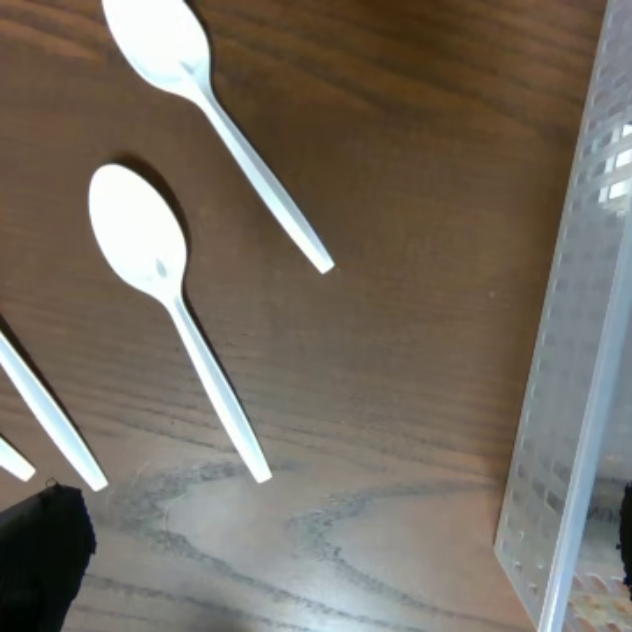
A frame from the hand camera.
Operator: How much lateral travel brings the tool tip in line with the white spoon at (158,34)?
Robot: Left 8.8 cm.
Operator: How far ahead of your fingertips is the white spoon at (158,34), counting only the way the gripper faces?
Robot: Approximately 22.3 cm.
